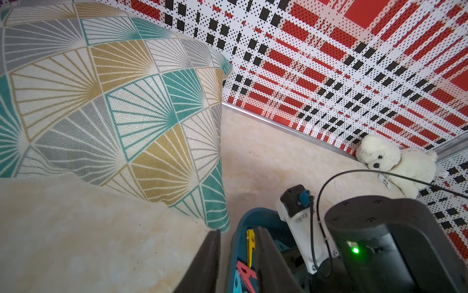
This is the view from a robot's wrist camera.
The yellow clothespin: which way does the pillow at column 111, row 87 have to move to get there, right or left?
Right.

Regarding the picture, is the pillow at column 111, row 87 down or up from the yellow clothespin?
Up.

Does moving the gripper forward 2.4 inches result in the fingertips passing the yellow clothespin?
No.

